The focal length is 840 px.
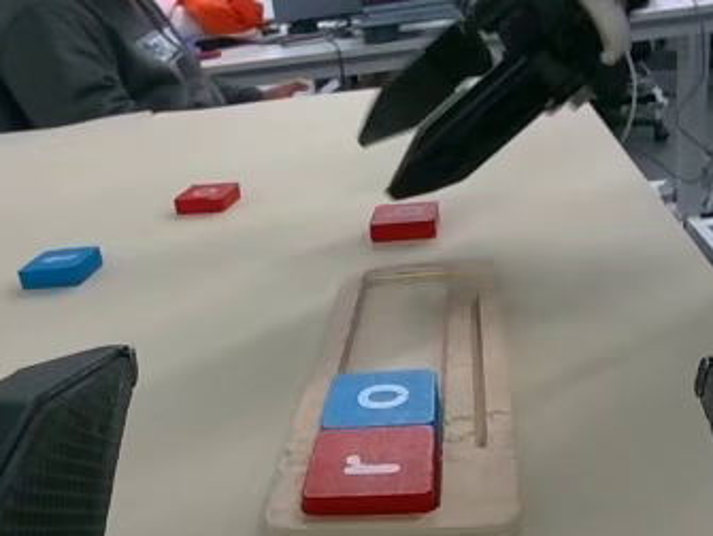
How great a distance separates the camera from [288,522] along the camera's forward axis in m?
0.181

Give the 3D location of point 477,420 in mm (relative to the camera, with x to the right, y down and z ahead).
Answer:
(31, 39, 213)

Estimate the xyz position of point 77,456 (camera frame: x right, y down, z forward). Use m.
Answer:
(-0.027, 0.018, 0.079)

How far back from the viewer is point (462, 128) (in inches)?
12.59

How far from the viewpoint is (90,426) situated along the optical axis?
0.274 feet

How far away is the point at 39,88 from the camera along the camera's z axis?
3.055 feet

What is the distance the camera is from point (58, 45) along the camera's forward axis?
3.037 feet

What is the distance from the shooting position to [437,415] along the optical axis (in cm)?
21.6

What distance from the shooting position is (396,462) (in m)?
0.191

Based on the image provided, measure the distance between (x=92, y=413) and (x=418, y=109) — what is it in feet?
1.042

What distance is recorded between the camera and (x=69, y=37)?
0.933 m

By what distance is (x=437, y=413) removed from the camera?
0.217m

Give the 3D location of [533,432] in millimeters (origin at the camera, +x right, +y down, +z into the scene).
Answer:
(45, 43, 216)
